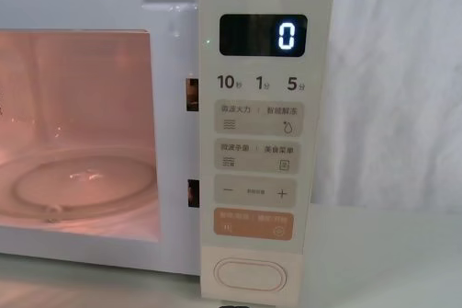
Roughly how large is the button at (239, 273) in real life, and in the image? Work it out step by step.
Actual span ≈ 5.8 cm
Opposite edges: (214, 271), (286, 278)
Apparent span = sqrt((286 - 214)^2 + (278 - 271)^2) = 72 px
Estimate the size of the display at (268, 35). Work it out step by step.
Actual span ≈ 5.2 cm
Opposite edges: (219, 34), (305, 36)
Apparent span = sqrt((305 - 219)^2 + (36 - 34)^2) = 86 px
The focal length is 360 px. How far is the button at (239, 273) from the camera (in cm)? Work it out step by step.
Depth = focal length * actual span / apparent span = 360 * 5.8 / 72 = 29.0 cm
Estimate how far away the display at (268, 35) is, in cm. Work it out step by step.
Depth = focal length * actual span / apparent span = 360 * 5.2 / 86 = 21.8 cm
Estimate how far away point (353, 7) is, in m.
0.481
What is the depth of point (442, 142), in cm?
52.1
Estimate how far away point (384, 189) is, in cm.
55.8
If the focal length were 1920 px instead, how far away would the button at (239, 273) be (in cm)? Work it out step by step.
Depth = focal length * actual span / apparent span = 1920 * 5.8 / 72 = 154.7 cm
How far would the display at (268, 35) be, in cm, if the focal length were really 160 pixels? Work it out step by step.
Depth = focal length * actual span / apparent span = 160 * 5.2 / 86 = 9.7 cm
